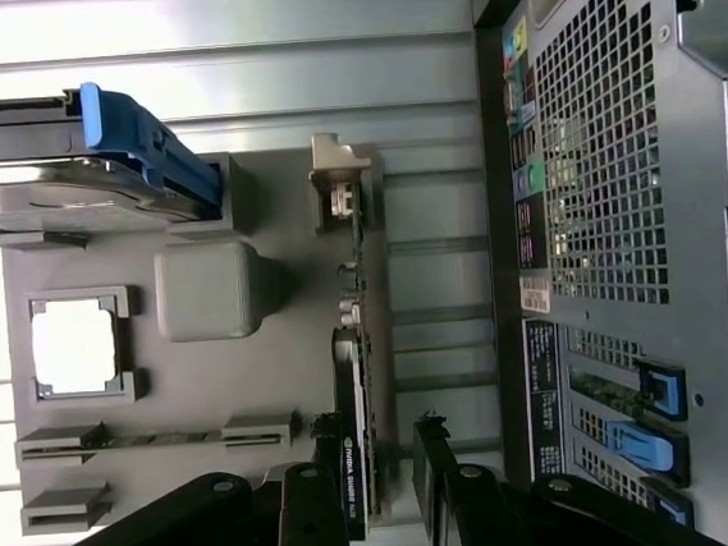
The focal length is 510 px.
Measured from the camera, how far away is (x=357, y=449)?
212mm

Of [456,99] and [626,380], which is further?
[456,99]

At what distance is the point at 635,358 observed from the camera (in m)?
0.17

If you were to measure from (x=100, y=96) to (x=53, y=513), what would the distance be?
0.24m

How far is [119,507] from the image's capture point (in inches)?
11.00

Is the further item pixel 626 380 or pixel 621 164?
pixel 626 380

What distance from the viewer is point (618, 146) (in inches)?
6.98

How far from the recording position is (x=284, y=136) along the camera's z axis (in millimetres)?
291

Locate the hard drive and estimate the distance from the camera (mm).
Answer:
(19, 186), 142 mm

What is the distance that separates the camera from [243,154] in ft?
0.95

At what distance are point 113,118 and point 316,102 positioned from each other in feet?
0.58

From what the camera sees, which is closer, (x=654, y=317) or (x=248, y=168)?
(x=654, y=317)

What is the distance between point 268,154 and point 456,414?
18.6 centimetres

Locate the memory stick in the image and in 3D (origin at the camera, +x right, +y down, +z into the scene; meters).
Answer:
[149, 439], at (-0.117, 0.091, 0.268)

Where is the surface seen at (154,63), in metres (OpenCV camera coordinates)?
(-0.122, -0.122, 0.290)

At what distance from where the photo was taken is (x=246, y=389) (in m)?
0.28

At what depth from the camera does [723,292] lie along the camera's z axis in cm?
13.2

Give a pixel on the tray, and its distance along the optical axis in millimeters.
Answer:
(276, 398), 285 millimeters

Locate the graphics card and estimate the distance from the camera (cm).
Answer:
[358,345], 21.1 cm

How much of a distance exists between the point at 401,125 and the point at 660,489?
0.22 m

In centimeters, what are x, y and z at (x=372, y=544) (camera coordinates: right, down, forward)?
(0.5, 16.0, 29.1)

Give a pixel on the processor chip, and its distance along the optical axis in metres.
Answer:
[74,345], 0.264 metres
